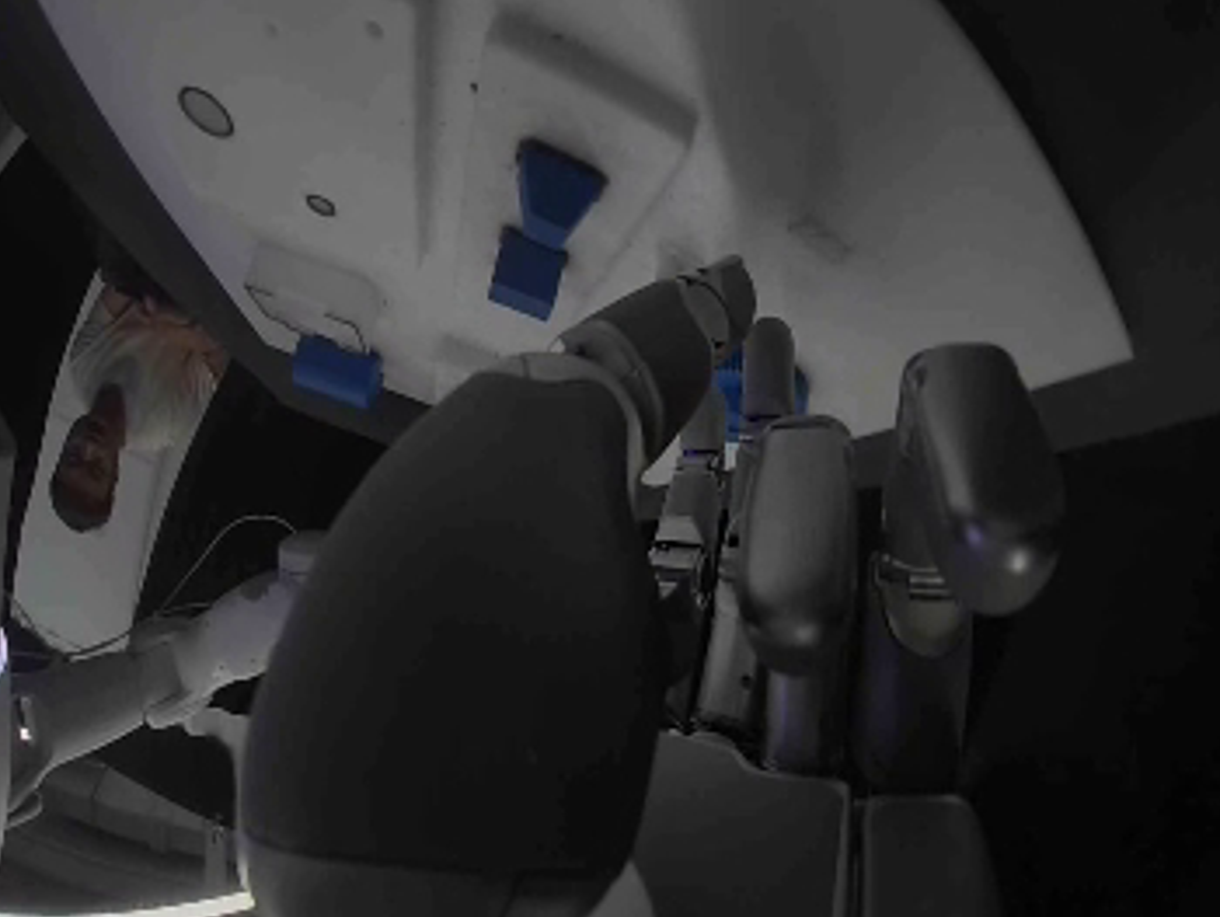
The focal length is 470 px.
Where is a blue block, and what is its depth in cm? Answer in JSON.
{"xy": [555, 190], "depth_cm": 10.8}
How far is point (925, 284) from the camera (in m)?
0.118
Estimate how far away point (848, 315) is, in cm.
14.2
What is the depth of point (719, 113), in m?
0.097
